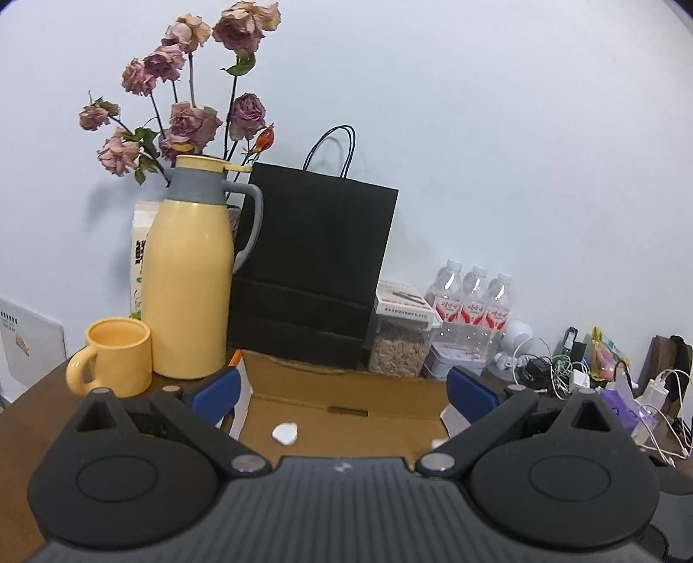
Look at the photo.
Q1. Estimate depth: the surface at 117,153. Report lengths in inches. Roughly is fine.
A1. Along the camera's viewing axis, the surface at 117,153 is 14 inches out.

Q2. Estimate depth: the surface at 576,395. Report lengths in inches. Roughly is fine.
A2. Along the camera's viewing axis, the surface at 576,395 is 3 inches out.

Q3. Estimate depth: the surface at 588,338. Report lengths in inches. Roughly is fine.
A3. Along the camera's viewing axis, the surface at 588,338 is 28 inches out.

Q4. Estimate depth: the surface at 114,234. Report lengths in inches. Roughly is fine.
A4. Along the camera's viewing axis, the surface at 114,234 is 24 inches out.

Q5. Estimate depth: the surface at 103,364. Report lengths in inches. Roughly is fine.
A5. Along the camera's viewing axis, the surface at 103,364 is 12 inches out.

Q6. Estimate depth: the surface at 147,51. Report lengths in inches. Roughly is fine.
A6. Along the camera's viewing axis, the surface at 147,51 is 20 inches out.

